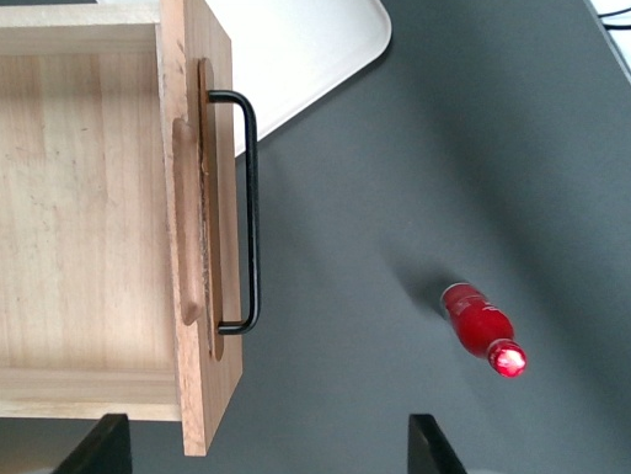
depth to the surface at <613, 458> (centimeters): 60.6
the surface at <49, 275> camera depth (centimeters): 39.5
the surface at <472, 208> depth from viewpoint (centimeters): 57.8
